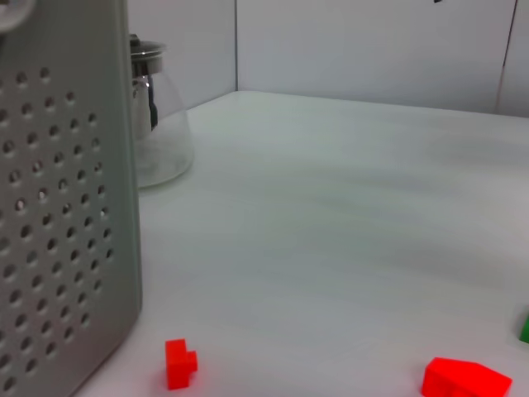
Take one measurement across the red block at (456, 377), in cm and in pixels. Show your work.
Physical size ≈ 3.4 cm
Endpoints: (425, 377), (507, 377)
Apparent size = 507 - 425 = 82 px
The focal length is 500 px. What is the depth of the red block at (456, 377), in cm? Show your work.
Distance = focal length · physical size / apparent size = 500 · 3.4 / 82 = 20.7 cm
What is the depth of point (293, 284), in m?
0.311
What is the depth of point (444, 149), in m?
0.556
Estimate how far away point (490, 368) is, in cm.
24.5
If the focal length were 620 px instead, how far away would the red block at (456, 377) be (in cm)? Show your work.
Distance = focal length · physical size / apparent size = 620 · 3.4 / 82 = 25.7 cm
